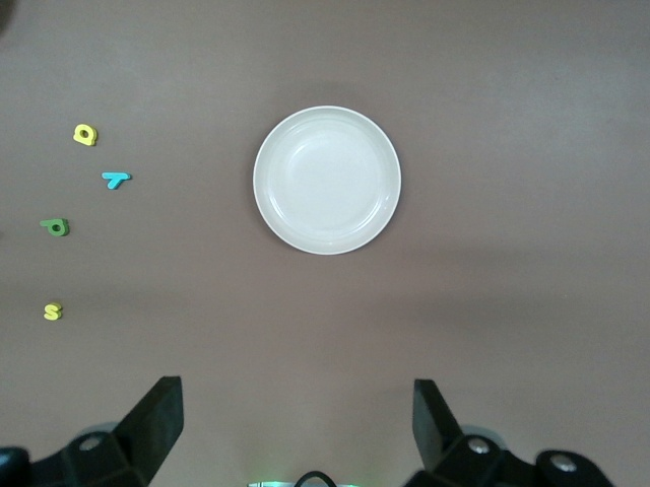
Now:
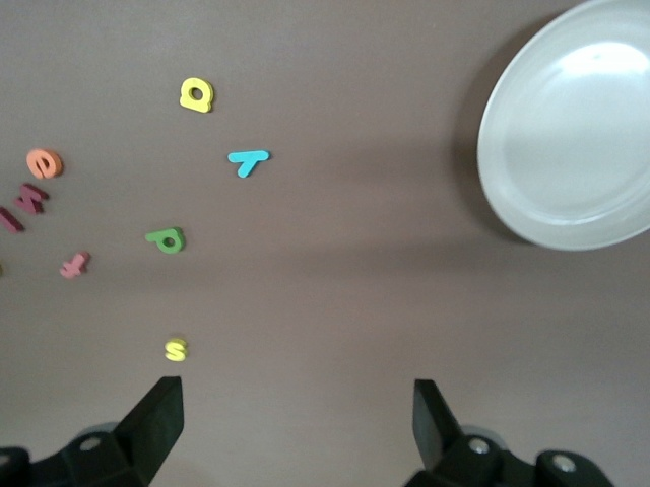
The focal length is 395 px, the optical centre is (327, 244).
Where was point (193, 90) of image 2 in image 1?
[83, 131]
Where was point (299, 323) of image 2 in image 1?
[145, 296]
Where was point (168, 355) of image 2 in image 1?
[45, 315]
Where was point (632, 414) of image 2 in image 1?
[386, 388]
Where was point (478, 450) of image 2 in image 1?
on the gripper
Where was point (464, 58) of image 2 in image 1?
[249, 131]
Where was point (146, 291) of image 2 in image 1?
[36, 263]
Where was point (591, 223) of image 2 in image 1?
[333, 239]
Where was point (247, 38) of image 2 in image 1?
[120, 105]
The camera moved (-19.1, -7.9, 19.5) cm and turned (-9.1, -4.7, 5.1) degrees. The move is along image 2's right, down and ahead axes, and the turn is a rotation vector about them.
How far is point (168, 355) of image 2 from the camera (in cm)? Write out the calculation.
Match in image 1: (45, 315)
Lens distortion: small
Corrected for the turn = (45, 315) rotated by (9.1, 4.7, -5.1) degrees = (100, 271)
Shift in y = 271 - 355 = -84 px
Pixels from centre = 271 - 244 = 27 px
Depth = (focal length * move down - pixels from centre * move ahead) / shift = (395 * (-7.9) - 27 * 19.5) / (-84) = (-3120.5 - 526.5) / (-84) = -3647 / (-84) = 43.4 cm
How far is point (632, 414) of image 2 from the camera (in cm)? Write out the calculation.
Match in image 1: (386, 388)
Lens distortion: small
Corrected for the turn = (386, 388) rotated by (9.1, 4.7, -5.1) degrees = (426, 315)
Shift in x = 426 - 632 = -206 px
Pixels from centre = 426 - 327 = 99 px
Depth = (focal length * move right - pixels from centre * move ahead) / shift = (395 * (-19.1) - 99 * 19.5) / (-206) = (-7544.5 - 1930.5) / (-206) = -9475 / (-206) = 46.0 cm
